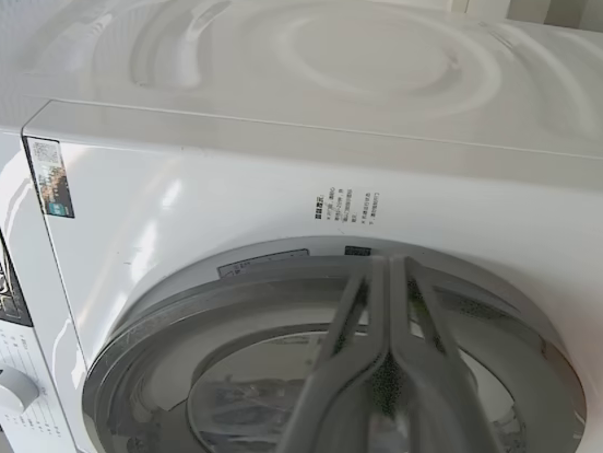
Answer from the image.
**From the camera's point of view, is point x=128, y=310 or point x=498, y=202 farther away?
A) point x=128, y=310
B) point x=498, y=202**
A) point x=128, y=310

**Given 30 cm, is point x=132, y=97 nearer the camera than that?
A) Yes
B) No**
B) No

**Say the depth of point x=81, y=193.
A) 74.1 cm
B) 130.5 cm
C) 229.9 cm
D) 42.1 cm**
D) 42.1 cm

**So how far is point x=132, y=97 from point x=498, y=202?
A) 29.1 cm
B) 58.3 cm**
A) 29.1 cm

**Depth-wise, which is further back, point x=343, y=25 or point x=114, y=142?
A) point x=114, y=142
B) point x=343, y=25**
B) point x=343, y=25

